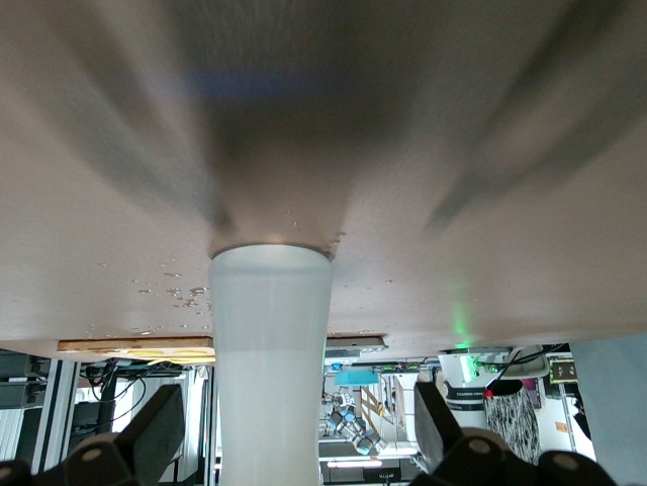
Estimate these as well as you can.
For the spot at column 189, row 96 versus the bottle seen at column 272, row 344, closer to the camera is the spot at column 189, row 96.
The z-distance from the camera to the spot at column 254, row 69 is 9 centimetres.
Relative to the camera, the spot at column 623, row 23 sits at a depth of 8 centimetres.
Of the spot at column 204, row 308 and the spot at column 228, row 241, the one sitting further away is the spot at column 204, row 308.
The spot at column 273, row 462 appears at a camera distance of 18 centimetres.
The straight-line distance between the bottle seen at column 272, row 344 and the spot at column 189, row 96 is 13 centimetres.
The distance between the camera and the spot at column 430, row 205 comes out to 16 centimetres.
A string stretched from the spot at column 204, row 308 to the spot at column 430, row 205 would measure 28 centimetres.
